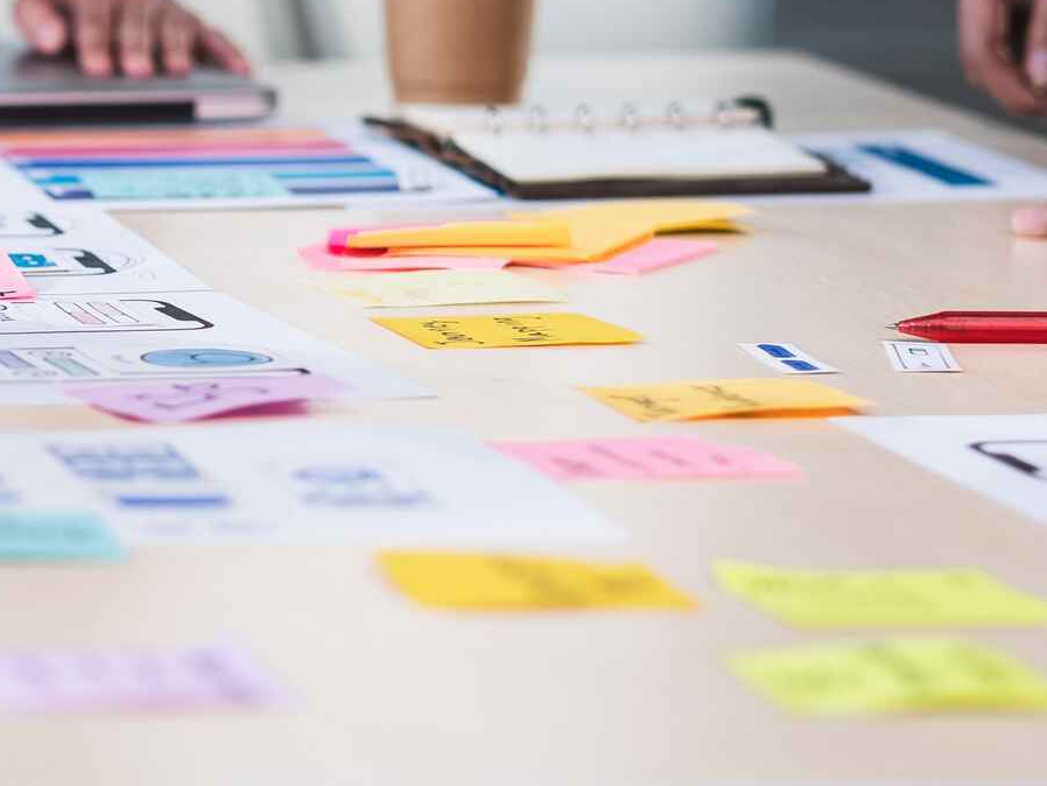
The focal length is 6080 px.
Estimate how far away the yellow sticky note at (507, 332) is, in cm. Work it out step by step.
Edge pixels: (393, 333), (625, 328)
True size: about 7.6 cm
Apparent size = sqrt((625 - 393)^2 + (333 - 328)^2) = 232 px
Distance from the camera = focal length * true size / apparent size = 6080 * 7.6 / 232 = 199.2 cm
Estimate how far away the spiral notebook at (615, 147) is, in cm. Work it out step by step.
Edge pixels: (367, 116), (866, 188)
True size: about 19.7 cm
Apparent size = sqrt((866 - 367)^2 + (188 - 116)^2) = 504 px
Distance from the camera = focal length * true size / apparent size = 6080 * 19.7 / 504 = 237.7 cm
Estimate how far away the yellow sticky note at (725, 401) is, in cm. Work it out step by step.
Edge pixels: (604, 404), (853, 395)
True size: about 7.6 cm
Apparent size = sqrt((853 - 604)^2 + (404 - 395)^2) = 249 px
Distance from the camera = focal length * true size / apparent size = 6080 * 7.6 / 249 = 185.6 cm
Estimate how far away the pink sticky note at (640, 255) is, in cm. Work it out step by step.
Edge pixels: (584, 271), (718, 238)
True size: about 4.9 cm
Apparent size = sqrt((718 - 584)^2 + (271 - 238)^2) = 138 px
Distance from the camera = focal length * true size / apparent size = 6080 * 4.9 / 138 = 215.9 cm
